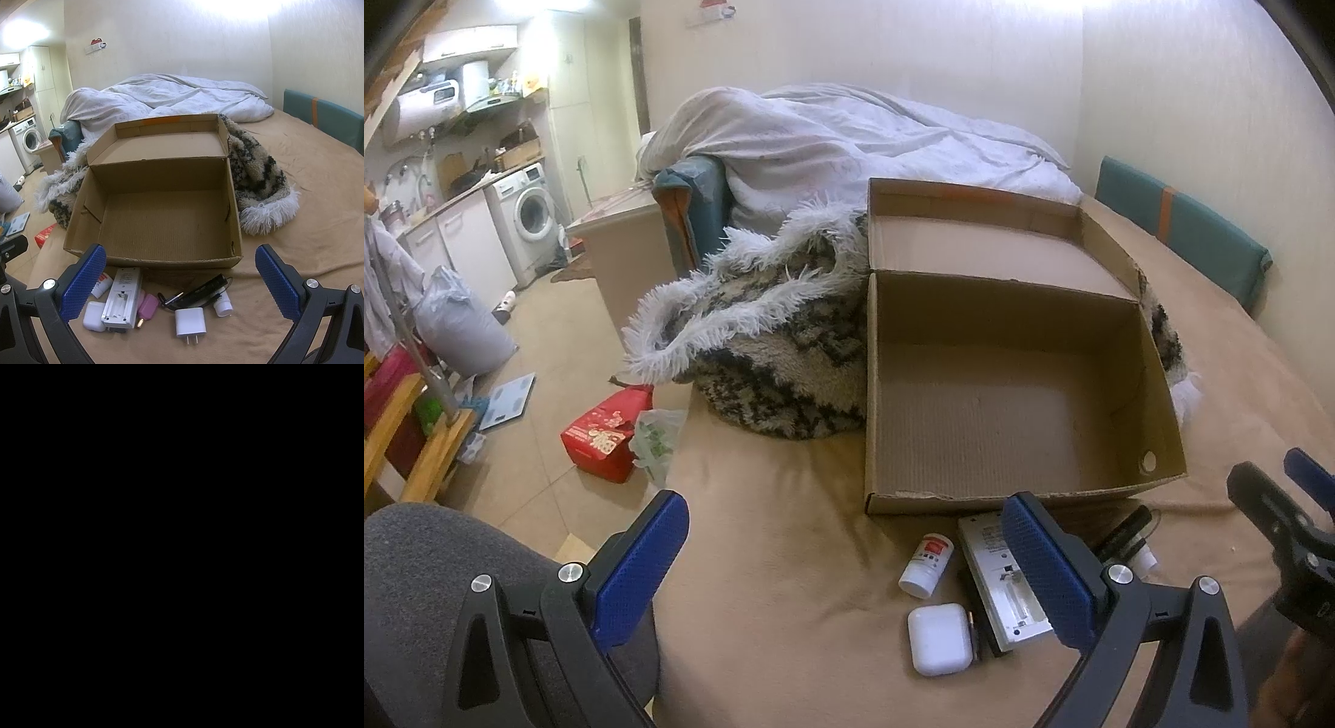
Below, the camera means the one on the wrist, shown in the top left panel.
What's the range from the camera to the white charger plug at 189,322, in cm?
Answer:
roughly 19.2 centimeters
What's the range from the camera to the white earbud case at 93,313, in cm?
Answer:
roughly 20.0 centimeters
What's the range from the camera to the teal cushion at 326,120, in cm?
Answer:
roughly 85.1 centimeters
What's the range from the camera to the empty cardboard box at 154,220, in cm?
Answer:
roughly 36.4 centimeters
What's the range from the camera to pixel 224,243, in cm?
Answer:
roughly 31.7 centimeters
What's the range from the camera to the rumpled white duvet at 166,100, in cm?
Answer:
roughly 116.5 centimeters
